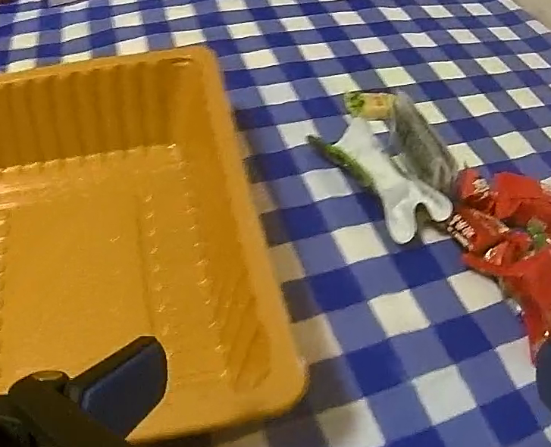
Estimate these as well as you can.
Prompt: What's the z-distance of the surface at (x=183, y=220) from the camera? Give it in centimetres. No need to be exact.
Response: 36

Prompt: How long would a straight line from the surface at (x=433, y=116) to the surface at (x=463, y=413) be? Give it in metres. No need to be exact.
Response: 0.26

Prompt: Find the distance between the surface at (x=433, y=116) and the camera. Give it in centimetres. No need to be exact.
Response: 45

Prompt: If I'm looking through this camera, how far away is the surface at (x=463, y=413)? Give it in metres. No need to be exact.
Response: 0.27

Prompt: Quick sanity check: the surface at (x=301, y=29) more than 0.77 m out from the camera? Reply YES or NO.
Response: NO.

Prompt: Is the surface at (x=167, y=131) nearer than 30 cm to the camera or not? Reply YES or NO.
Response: NO.

